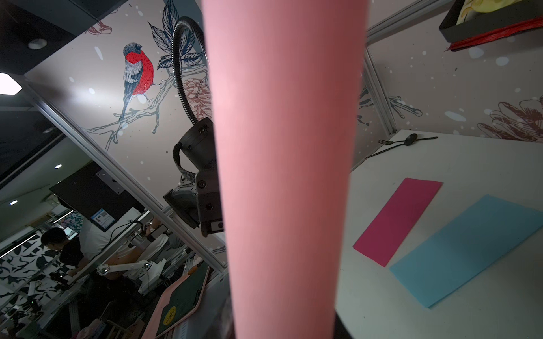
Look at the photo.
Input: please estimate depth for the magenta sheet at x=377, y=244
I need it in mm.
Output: 543 millimeters
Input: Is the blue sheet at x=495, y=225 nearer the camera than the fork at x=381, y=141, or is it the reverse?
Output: the blue sheet
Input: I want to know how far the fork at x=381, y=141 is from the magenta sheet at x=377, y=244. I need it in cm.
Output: 49.4 centimeters
